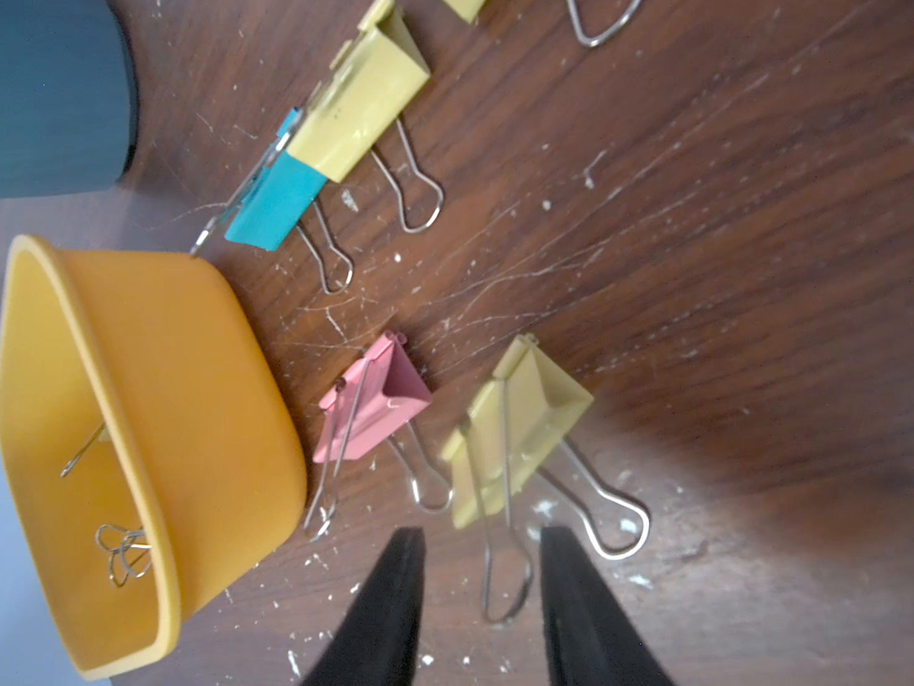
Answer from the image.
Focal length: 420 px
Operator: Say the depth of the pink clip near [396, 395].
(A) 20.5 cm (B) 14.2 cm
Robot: B
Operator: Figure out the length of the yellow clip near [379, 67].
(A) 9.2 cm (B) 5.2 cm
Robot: B
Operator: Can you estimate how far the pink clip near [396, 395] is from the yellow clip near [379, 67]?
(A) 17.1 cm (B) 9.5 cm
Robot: B
